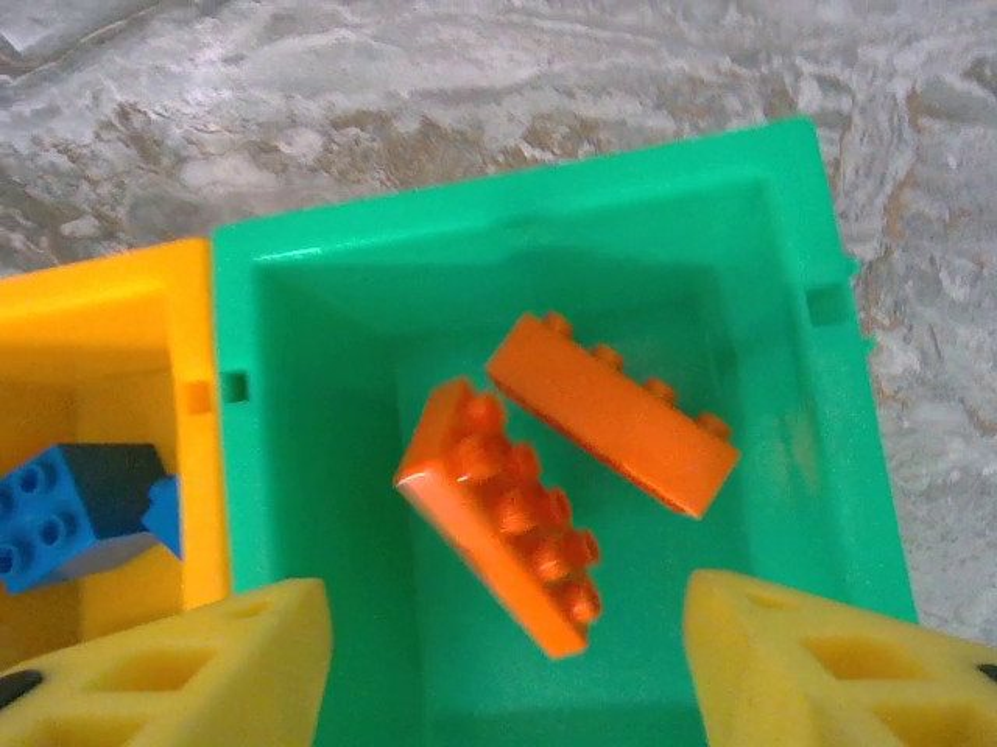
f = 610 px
If the wrist turned the camera toward the small blue brick located at column 73, row 505, would it be turning right or left?
Left.
Would turning the camera right reduce the error in centring the small blue brick located at column 73, row 505?
No.
